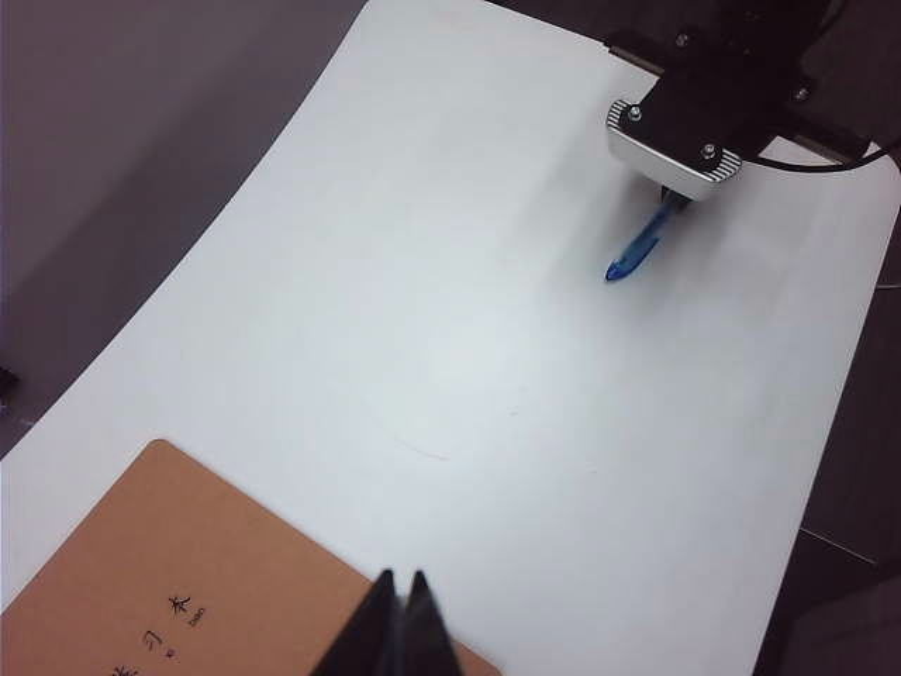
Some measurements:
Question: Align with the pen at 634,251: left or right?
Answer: right

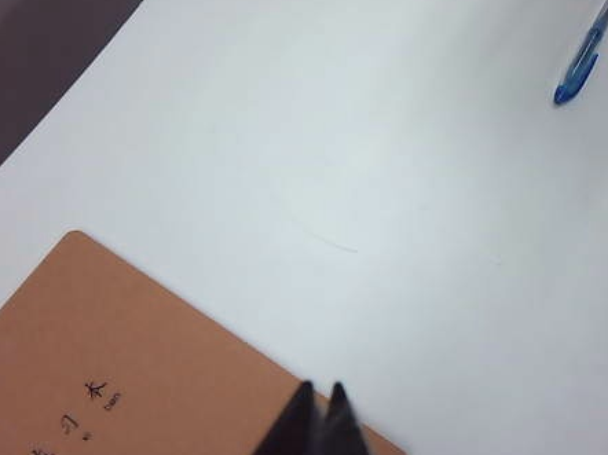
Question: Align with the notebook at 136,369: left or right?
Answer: left

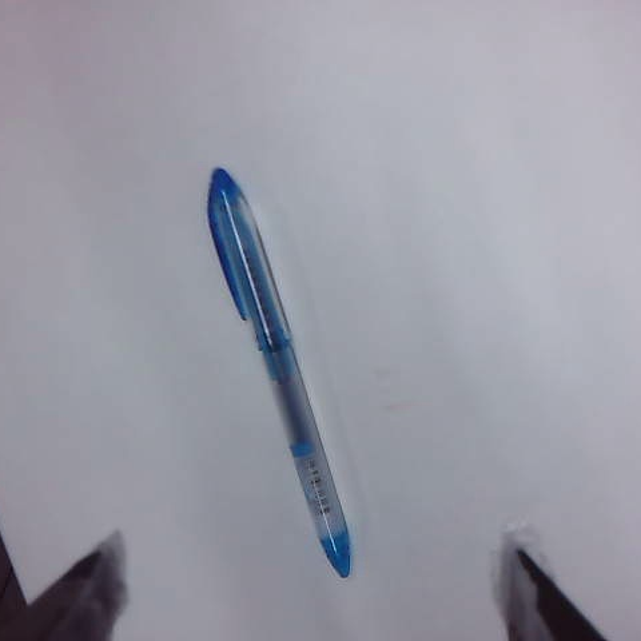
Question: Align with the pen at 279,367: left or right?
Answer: left

